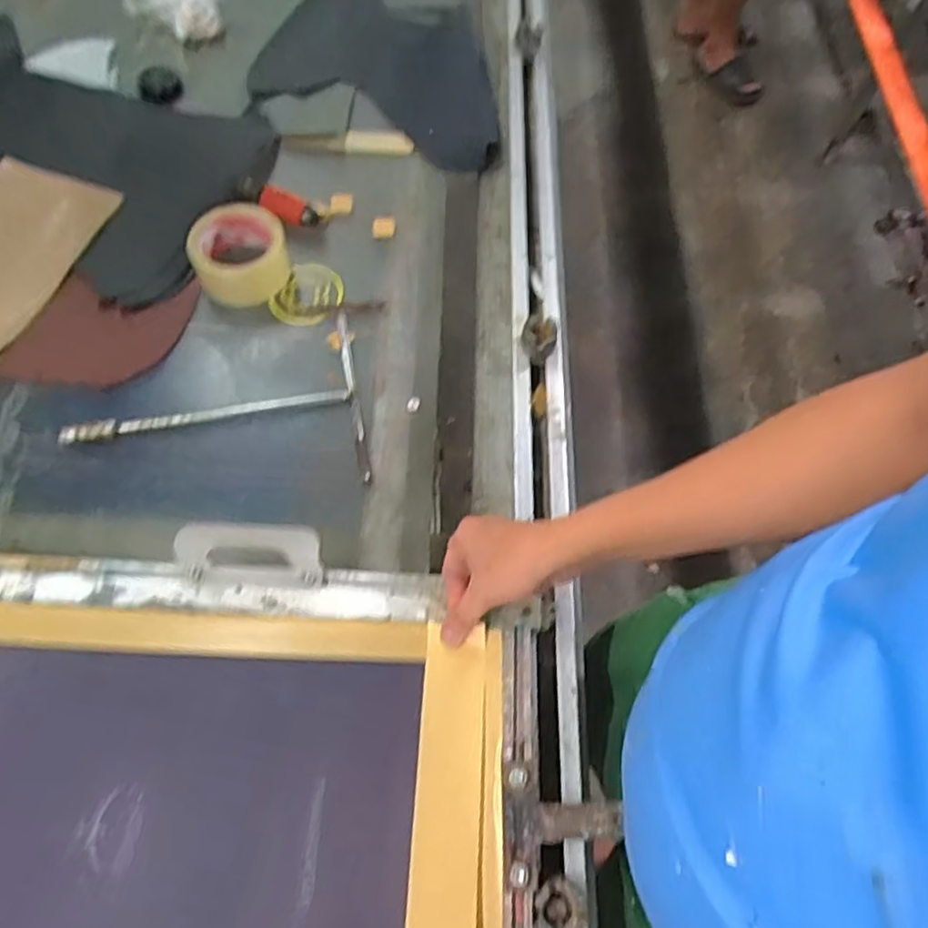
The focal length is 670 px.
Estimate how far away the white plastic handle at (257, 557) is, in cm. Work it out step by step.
Edges: (172, 550), (320, 556)
Real span across the view ≈ 12.5 cm
Apparent span = sqrt((320 - 172)^2 + (556 - 550)^2) = 148 px
Distance = focal length * real span / apparent span = 670 * 12.5 / 148 = 56.6 cm
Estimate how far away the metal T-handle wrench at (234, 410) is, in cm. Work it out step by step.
Edges: (59, 444), (349, 325)
Real span across the view ≈ 30.9 cm
Apparent span = sqrt((349 - 59)^2 + (444 - 325)^2) = 313 px
Distance = focal length * real span / apparent span = 670 * 30.9 / 313 = 66.1 cm
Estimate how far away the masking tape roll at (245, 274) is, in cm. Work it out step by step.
Edges: (186, 252), (289, 252)
Real span across the view ≈ 11.3 cm
Apparent span = 289 - 186 = 103 px
Distance = focal length * real span / apparent span = 670 * 11.3 / 103 = 73.5 cm
